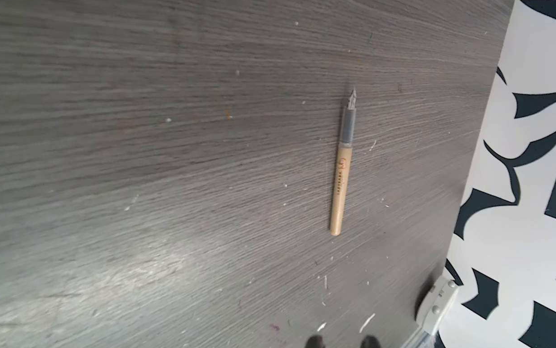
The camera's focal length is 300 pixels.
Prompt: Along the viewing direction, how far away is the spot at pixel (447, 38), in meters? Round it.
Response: 0.31

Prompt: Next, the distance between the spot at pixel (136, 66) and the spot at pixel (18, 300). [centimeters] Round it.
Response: 11

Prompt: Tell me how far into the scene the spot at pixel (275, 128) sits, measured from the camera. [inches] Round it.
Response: 8

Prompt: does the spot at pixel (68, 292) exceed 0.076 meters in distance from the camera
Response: yes

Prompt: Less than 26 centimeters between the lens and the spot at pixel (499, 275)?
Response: no

